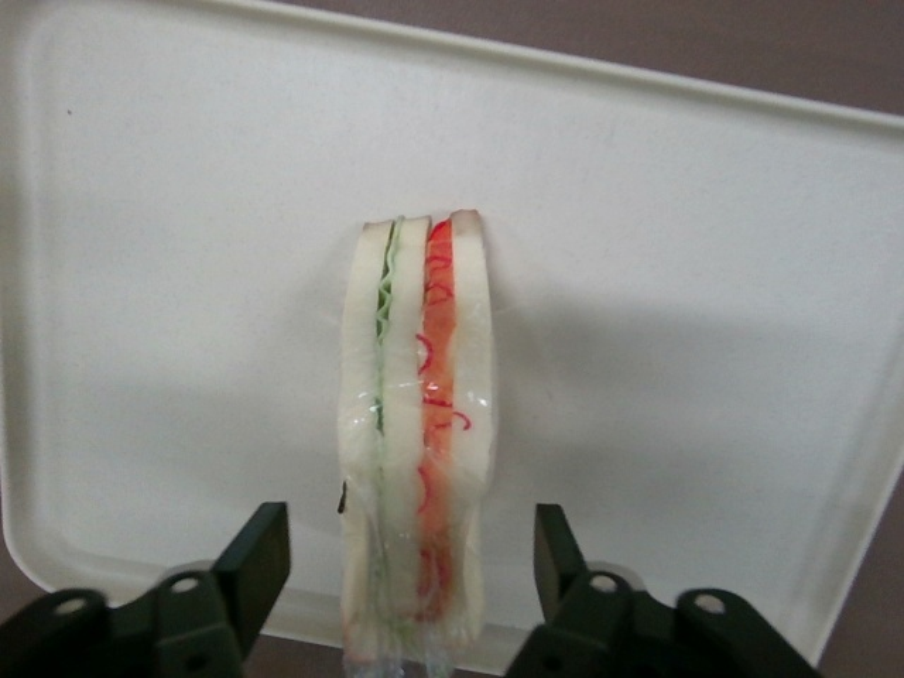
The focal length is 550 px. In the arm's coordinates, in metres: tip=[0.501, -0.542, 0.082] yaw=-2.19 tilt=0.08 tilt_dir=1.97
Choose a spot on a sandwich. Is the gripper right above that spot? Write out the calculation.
Sandwich: at (417, 424)
Going straight down, the gripper lands at: (416, 514)
Offset right in the image ≈ 0.000 m
Offset up in the image ≈ 0.029 m
Image right, in the arm's axes = (cos(yaw), sin(yaw)) = (cos(-2.19), sin(-2.19)) = (-0.580, -0.814)
Image up, in the arm's axes = (-sin(yaw), cos(yaw)) = (0.814, -0.580)
Move = offset right × image right + offset up × image up = 0.000 × (-0.580, -0.814) + 0.029 × (0.814, -0.580) = (0.024, -0.017) m
New position = tip + move = (0.501, -0.542) + (0.024, -0.017) = (0.525, -0.559) m
Length of the move = √(0.024² + (-0.017)²) = 0.029 m
Lined up (within 0.02 m)? 0.029 ≥ 0.02, so no
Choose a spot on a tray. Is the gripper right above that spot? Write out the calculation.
Tray: at (680, 284)
Going straight down, the gripper lands at: (416, 514)
Offset right in the image ≈ 0.100 m
Offset up in the image ≈ 0.061 m
Image right, in the arm's axes = (cos(yaw), sin(yaw)) = (cos(-2.19), sin(-2.19)) = (-0.580, -0.814)
Image up, in the arm's axes = (-sin(yaw), cos(yaw)) = (0.814, -0.580)
Move = offset right × image right + offset up × image up = 0.100 × (-0.580, -0.814) + 0.061 × (0.814, -0.580) = (-0.008, -0.117) m
New position = tip + move = (0.501, -0.542) + (-0.008, -0.117) = (0.493, -0.659) m
Length of the move = √((-0.008)² + (-0.117)²) = 0.117 m
Lined up (within 0.02 m)? 0.117 ≥ 0.02, so no
